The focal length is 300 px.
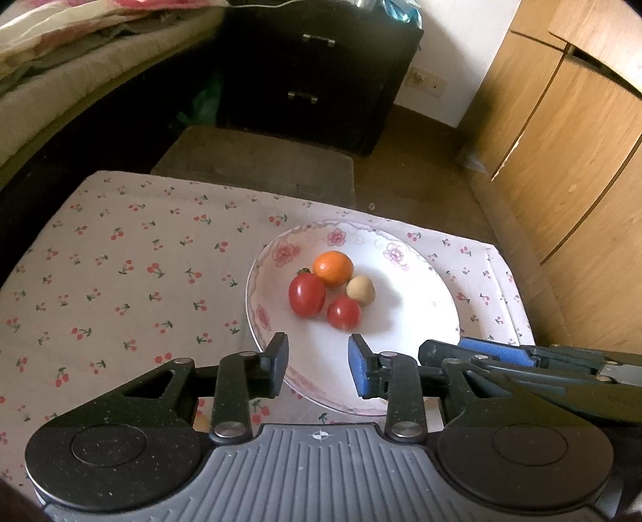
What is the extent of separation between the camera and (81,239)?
9.31 inches

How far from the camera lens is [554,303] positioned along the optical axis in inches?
25.04

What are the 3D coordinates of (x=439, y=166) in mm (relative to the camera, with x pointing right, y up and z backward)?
(509, 446, -1151)

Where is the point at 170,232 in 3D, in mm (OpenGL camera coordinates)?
(-152, 40, -276)

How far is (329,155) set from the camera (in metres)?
0.456

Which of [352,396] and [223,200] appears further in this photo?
[223,200]

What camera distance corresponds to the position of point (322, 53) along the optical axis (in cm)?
71.0

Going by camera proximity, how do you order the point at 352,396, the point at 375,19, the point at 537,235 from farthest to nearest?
the point at 537,235, the point at 375,19, the point at 352,396

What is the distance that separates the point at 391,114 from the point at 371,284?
1.203m

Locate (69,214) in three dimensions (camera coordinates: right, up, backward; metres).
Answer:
(-0.284, 0.065, -0.248)

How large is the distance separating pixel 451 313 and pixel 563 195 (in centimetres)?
73.0

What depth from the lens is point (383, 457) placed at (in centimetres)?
5.2

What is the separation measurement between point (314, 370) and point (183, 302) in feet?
0.404

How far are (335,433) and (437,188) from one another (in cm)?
111.1

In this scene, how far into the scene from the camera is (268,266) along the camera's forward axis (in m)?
0.250

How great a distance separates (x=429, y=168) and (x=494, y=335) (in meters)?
0.981

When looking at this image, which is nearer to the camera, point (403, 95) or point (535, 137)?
point (535, 137)

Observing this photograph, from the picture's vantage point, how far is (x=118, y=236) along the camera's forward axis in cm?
25.5

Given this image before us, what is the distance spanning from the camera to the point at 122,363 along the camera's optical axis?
186 mm

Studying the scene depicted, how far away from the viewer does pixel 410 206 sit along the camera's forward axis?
2.945 feet

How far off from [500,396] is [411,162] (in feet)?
3.811

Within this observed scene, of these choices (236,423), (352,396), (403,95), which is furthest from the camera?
(403,95)

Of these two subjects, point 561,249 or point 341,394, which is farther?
point 561,249
